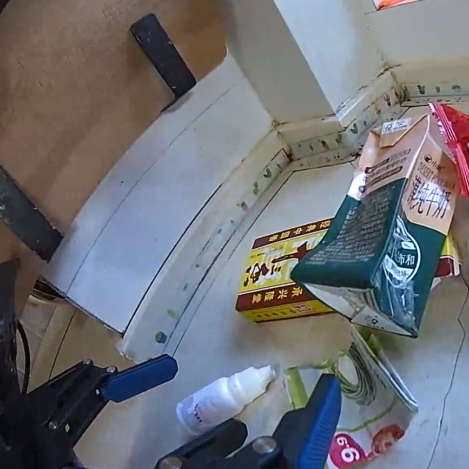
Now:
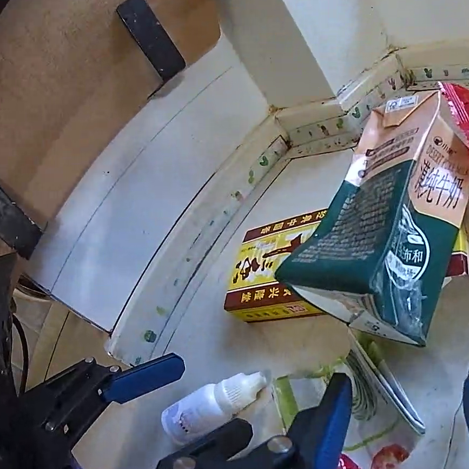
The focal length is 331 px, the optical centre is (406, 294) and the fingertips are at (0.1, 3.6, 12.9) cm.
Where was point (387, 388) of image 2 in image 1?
[385, 373]
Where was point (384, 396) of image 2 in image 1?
[383, 381]
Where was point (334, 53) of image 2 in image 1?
[332, 72]
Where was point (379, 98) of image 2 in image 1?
[375, 114]
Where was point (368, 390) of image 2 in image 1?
[367, 378]
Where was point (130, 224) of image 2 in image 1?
[141, 231]
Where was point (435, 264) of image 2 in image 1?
[425, 267]
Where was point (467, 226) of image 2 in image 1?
[454, 233]
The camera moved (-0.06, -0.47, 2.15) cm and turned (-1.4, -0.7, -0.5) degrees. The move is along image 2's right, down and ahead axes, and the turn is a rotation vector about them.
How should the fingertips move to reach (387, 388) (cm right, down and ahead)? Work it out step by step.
Same point in image 1: (385, 373)
Lens distortion: small
With the camera's turn undone = (385, 373) rotated by (1.4, 0.7, 0.5) degrees = (389, 364)
Parallax in y = 364 - 388 = -24 px
Pixels from centre = 364 - 294 = 70 px
Depth = (focal length × move down - pixels from centre × move ahead) / parallax = (331 × (-0.47) - 70 × 2.15) / (-24) = (-155.57 - 150.5) / (-24) = -306.07 / (-24) = 12.8 cm
Right of the camera = (x - centre x) × depth / focal length = (387 - 406) × 12.8 / 331 = -0.7 cm
Down from the camera = (y - centre y) × depth / focal length = (388 - 294) × 12.8 / 331 = 3.6 cm
From the fingertips = (right, down, depth) - fingertips = (-0.7, 3.6, 12.8) - (0.1, 3.6, 12.9) = (-0.8, 0.0, -0.1) cm
Between the fingers? yes
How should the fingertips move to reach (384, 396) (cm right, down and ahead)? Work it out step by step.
Same point in image 1: (383, 381)
Lens distortion: small
With the camera's turn undone = (383, 381) rotated by (1.4, 0.7, 0.5) degrees = (386, 372)
Parallax in y = 372 - 396 = -24 px
Pixels from centre = 372 - 294 = 78 px
Depth = (focal length × move down - pixels from centre × move ahead) / parallax = (331 × (-0.47) - 78 × 2.15) / (-24) = (-155.57 - 167.7) / (-24) = -323.27 / (-24) = 13.5 cm
Right of the camera = (x - centre x) × depth / focal length = (384 - 406) × 13.5 / 331 = -0.9 cm
Down from the camera = (y - centre y) × depth / focal length = (396 - 294) × 13.5 / 331 = 4.2 cm
From the fingertips = (right, down, depth) - fingertips = (-0.9, 4.2, 13.5) - (0.1, 3.6, 12.9) = (-1.0, 0.6, 0.6) cm
Between the fingers? yes
